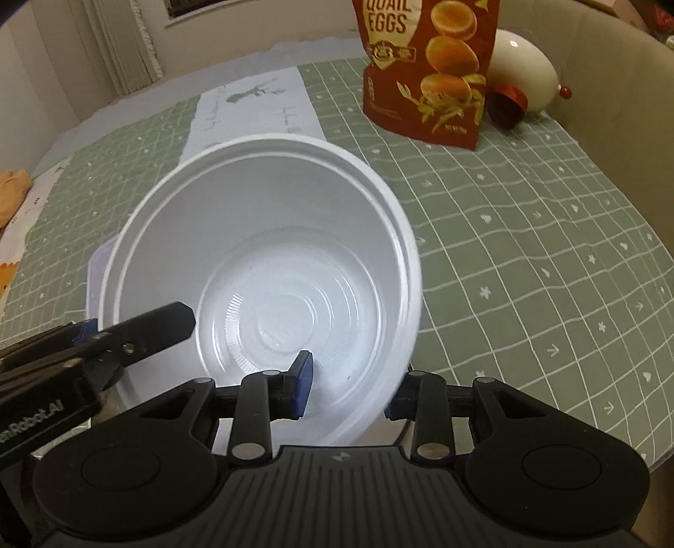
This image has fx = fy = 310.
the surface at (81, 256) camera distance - 0.44 m.
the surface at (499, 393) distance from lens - 0.08 m.
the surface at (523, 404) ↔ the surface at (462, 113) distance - 0.52 m.
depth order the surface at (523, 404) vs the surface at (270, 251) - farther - The surface at (270, 251).
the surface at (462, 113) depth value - 0.45 m.
